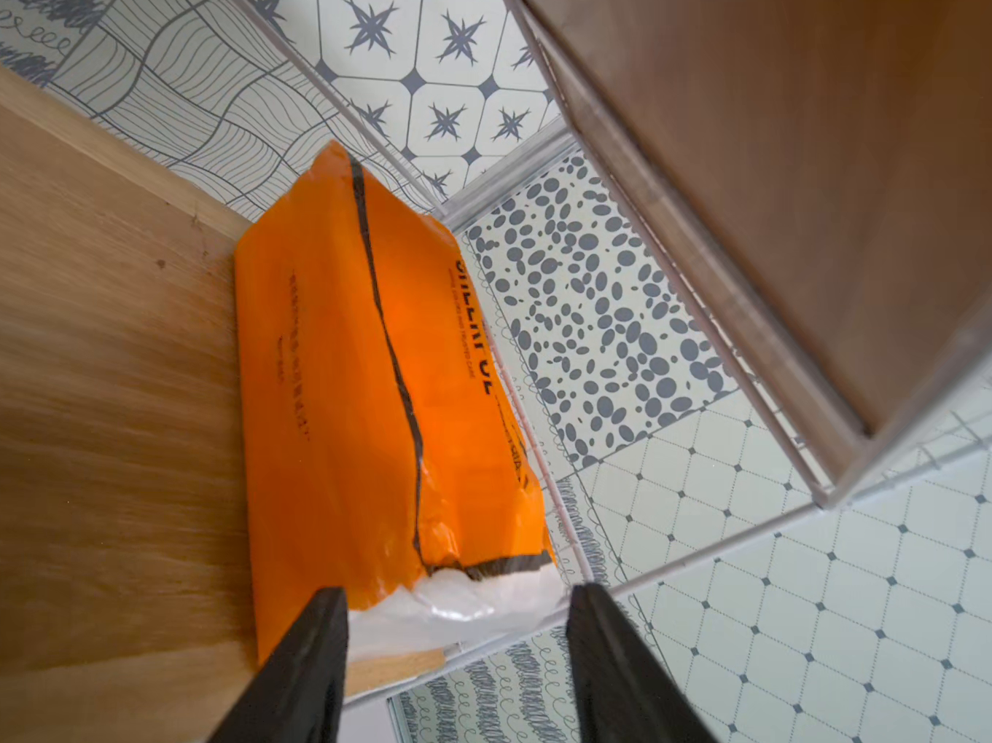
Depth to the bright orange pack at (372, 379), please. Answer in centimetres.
around 13.8 cm
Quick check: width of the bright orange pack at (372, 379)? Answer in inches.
around 3.4 in
